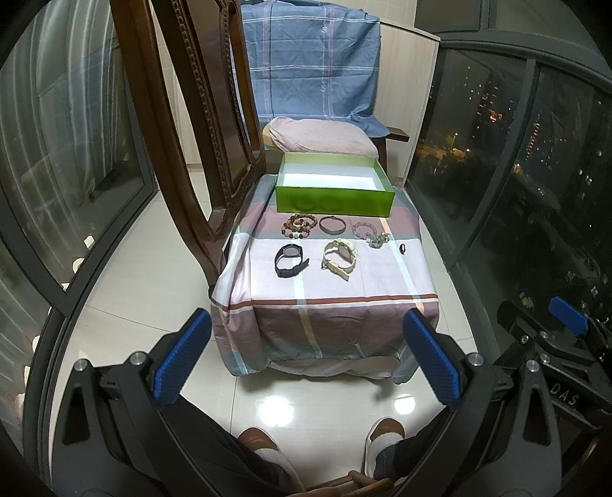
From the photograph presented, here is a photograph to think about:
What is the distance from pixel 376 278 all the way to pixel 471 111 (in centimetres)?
103.4

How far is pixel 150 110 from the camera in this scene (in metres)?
0.179

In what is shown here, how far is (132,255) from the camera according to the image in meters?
0.922

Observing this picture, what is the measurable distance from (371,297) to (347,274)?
0.063 m

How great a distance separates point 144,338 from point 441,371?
92.2 centimetres

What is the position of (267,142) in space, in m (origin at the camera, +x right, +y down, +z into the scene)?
(-0.129, -0.342, 0.748)

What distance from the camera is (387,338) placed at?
412 mm

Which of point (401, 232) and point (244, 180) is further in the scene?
point (401, 232)

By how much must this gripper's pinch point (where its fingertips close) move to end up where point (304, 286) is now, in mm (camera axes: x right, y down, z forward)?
(-2, 40, 265)

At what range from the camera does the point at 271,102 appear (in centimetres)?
108.8

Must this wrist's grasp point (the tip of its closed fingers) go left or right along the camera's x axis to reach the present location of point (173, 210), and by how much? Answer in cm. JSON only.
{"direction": "left", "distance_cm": 16.4}

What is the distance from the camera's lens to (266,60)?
951mm

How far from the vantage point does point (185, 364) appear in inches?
3.04

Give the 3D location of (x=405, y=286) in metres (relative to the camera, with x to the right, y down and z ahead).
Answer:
(0.185, 0.082, 0.401)

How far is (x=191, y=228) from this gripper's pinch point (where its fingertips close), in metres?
0.218

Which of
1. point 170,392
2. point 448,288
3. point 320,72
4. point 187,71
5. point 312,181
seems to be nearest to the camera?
point 170,392

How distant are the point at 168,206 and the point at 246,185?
24.4 centimetres

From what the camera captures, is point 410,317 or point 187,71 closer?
point 410,317

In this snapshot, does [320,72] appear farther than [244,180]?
Yes

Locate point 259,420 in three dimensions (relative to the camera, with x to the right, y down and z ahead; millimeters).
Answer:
(-132, 512, 525)

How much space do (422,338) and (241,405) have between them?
684 mm

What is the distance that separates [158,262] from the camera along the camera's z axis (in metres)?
0.918

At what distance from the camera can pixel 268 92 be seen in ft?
3.483

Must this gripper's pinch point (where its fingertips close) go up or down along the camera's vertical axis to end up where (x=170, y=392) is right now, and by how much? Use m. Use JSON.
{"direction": "down", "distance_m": 0.019}

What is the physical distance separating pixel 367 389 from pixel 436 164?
4.007ft

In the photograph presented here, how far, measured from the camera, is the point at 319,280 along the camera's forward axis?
406mm

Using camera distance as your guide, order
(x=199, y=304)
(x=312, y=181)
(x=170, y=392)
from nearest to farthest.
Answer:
(x=170, y=392) → (x=312, y=181) → (x=199, y=304)
